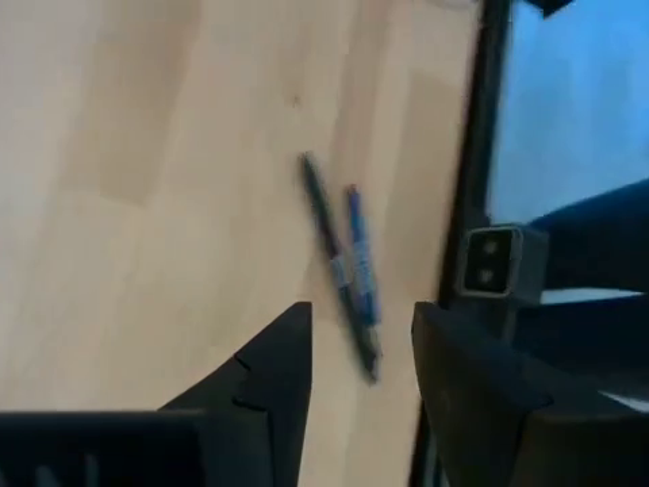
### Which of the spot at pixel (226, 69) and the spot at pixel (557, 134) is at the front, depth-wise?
The spot at pixel (226, 69)

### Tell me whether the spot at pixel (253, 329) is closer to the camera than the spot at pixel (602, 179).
Yes

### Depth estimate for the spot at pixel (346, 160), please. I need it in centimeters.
27.8 centimetres

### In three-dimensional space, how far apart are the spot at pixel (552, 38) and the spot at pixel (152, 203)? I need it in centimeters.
171.8 centimetres

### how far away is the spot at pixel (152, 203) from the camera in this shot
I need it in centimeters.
23.3 centimetres

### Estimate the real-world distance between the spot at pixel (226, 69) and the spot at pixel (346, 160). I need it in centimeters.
8.9 centimetres

